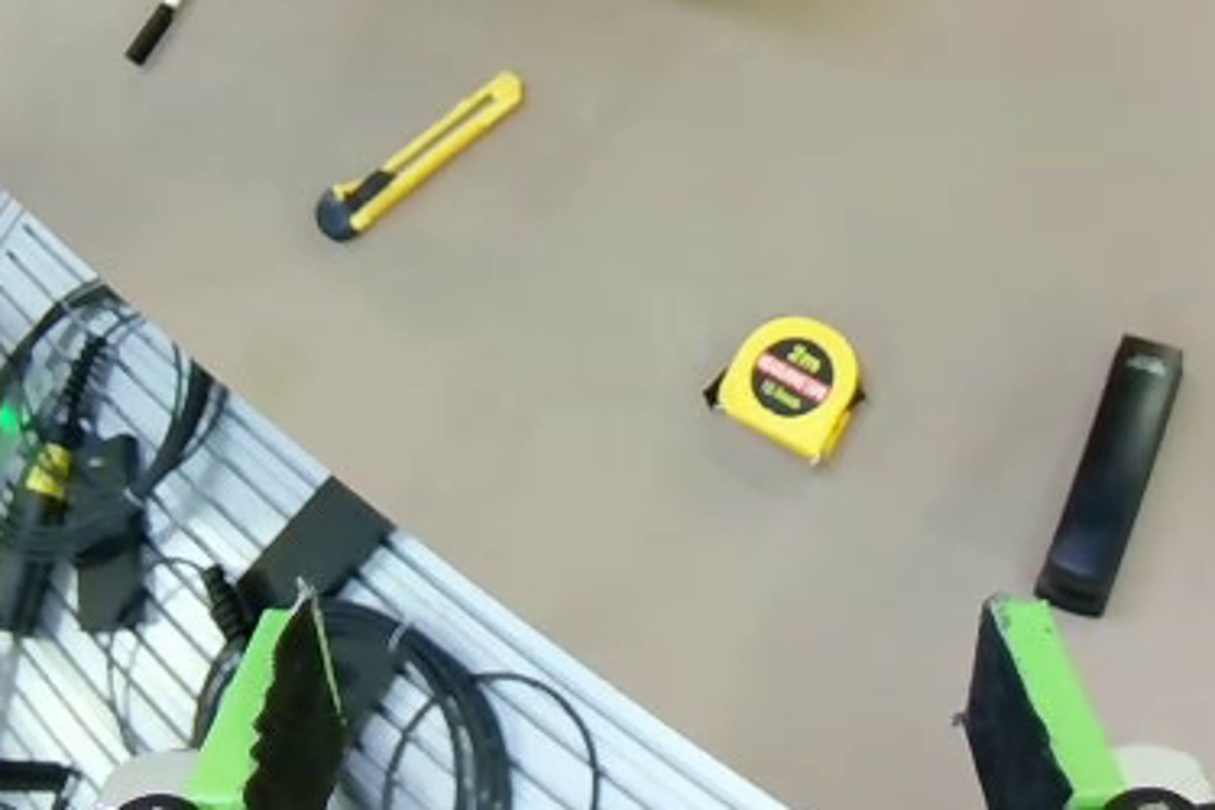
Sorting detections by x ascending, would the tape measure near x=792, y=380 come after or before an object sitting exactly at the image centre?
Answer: after
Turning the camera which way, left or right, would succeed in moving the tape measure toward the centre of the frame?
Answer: right
